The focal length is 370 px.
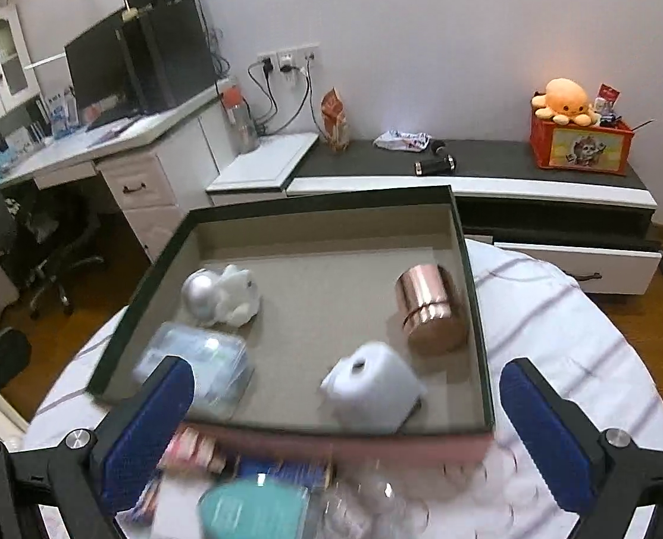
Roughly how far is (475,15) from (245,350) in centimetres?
120.5

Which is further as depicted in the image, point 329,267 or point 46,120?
point 46,120

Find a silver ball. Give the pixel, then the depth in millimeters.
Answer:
(201, 292), 302 millimeters

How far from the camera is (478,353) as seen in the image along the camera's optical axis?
20.6 centimetres

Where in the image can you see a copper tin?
(429, 308)

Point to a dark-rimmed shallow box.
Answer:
(302,286)

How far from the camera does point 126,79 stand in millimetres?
1218

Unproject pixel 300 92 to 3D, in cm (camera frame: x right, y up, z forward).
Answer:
(-12.0, 66.3, 126.7)

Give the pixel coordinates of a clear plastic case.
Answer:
(197, 374)

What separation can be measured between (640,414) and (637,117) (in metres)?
1.334

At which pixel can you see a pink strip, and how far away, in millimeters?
(352, 445), 186 millimeters

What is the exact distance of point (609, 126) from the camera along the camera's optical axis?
85.6 centimetres

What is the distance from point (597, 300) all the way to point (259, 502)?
4.211 feet

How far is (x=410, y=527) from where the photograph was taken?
0.176 metres

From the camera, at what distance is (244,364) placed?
272mm

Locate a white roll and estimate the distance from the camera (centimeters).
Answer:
[372, 386], 19.8 centimeters

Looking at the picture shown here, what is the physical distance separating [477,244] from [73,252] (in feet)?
7.026

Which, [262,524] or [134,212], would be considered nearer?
[262,524]

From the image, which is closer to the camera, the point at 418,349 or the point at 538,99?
the point at 418,349

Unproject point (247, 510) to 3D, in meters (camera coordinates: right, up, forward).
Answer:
(-0.050, -0.141, 0.178)

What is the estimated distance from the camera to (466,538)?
0.531 ft

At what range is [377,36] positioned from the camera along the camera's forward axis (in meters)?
1.058

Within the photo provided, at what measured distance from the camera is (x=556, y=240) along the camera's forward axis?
36.94 inches
